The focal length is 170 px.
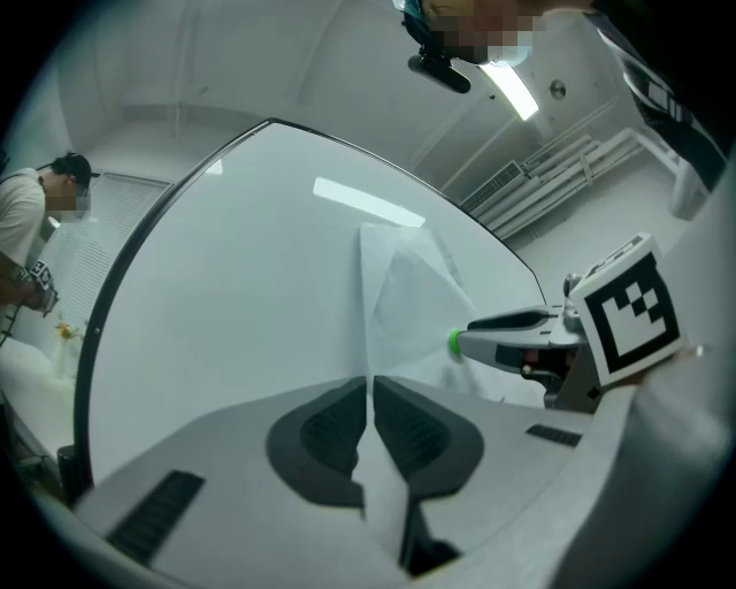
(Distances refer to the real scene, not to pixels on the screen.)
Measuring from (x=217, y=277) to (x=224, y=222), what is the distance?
61mm

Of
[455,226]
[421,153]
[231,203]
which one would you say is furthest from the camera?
[421,153]

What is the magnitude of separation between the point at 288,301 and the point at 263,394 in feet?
0.23

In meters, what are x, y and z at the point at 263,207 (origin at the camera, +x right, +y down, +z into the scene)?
(-0.113, -0.090, 0.158)

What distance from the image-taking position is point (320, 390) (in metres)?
0.08

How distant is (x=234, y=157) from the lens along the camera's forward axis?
16.6 centimetres

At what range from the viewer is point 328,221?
18.9 centimetres

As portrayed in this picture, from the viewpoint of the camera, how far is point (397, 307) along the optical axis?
0.17 metres

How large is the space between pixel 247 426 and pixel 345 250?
16.7 centimetres

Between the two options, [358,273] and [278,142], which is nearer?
[358,273]

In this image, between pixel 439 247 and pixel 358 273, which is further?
pixel 439 247

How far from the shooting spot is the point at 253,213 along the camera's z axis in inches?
5.89

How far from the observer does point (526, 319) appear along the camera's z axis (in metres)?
0.15

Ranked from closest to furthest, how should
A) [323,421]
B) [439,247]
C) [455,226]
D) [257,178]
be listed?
[323,421]
[257,178]
[439,247]
[455,226]

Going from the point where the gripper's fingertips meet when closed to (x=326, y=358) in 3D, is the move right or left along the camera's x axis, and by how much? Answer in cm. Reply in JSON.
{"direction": "left", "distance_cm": 4.2}

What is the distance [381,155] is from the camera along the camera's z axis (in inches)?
64.50

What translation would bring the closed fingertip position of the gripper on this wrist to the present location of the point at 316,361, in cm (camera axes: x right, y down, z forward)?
(-4.9, 0.0, 1.4)

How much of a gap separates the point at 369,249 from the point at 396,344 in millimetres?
102

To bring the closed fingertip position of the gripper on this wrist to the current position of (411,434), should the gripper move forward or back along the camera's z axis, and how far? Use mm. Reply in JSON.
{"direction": "back", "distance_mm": 43}

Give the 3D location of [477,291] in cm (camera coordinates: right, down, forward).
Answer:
(19.2, -0.1, 28.1)

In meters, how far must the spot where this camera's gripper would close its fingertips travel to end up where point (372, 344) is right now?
0.04

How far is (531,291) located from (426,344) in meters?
0.65

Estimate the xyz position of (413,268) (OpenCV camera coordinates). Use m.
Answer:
(0.053, -0.029, 0.207)

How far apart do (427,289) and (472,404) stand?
6.22 inches

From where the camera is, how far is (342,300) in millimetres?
155

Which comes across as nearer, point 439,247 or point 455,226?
point 439,247

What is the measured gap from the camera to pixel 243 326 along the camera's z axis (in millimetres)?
109
